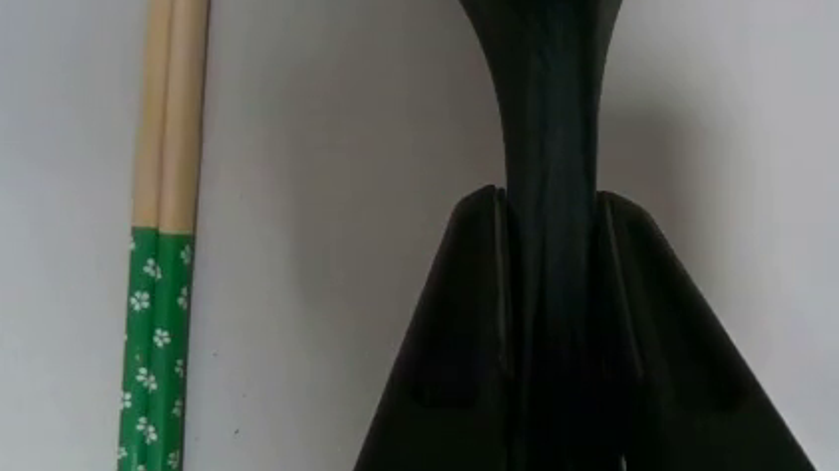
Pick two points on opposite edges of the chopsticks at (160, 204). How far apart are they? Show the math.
True size ≈ 1.5 cm
Edge pixels: (133, 203), (197, 207)
Apparent size = sqrt((197 - 133)^2 + (207 - 203)^2) = 64 px
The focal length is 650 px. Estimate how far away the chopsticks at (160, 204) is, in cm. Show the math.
Distance from the camera = focal length * true size / apparent size = 650 * 1.5 / 64 = 15.2 cm
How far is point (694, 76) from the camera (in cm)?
16.4
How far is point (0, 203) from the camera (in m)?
0.16
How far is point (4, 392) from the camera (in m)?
0.17
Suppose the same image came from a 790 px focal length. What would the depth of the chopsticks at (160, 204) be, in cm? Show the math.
Distance from the camera = focal length * true size / apparent size = 790 * 1.5 / 64 = 18.5 cm
